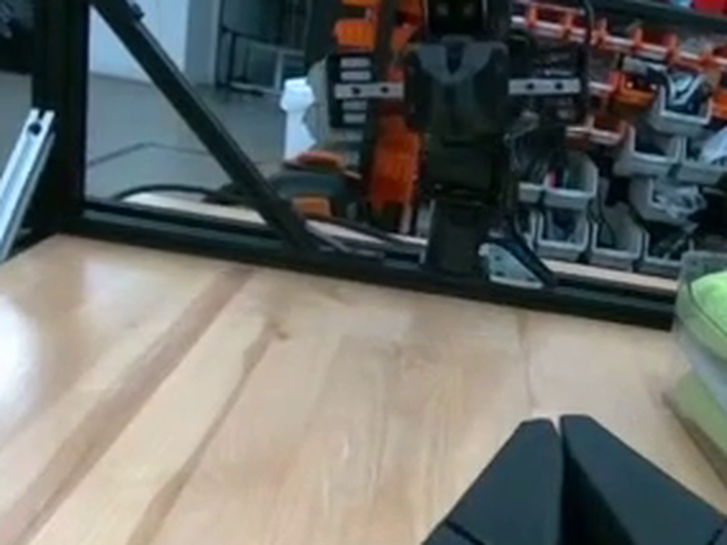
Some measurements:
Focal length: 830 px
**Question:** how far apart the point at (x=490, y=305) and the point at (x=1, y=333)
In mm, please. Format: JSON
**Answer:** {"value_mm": 391}

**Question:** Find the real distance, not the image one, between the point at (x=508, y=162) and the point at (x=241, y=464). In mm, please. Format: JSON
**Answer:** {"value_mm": 378}

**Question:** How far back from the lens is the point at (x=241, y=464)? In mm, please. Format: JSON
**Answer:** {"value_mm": 443}

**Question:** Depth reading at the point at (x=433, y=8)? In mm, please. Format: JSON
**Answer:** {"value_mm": 596}

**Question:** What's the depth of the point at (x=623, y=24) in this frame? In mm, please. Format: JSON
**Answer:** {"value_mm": 2257}

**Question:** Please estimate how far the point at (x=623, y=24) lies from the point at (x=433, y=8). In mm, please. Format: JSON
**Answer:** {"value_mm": 1860}

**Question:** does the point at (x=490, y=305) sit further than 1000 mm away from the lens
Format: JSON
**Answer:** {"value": false}

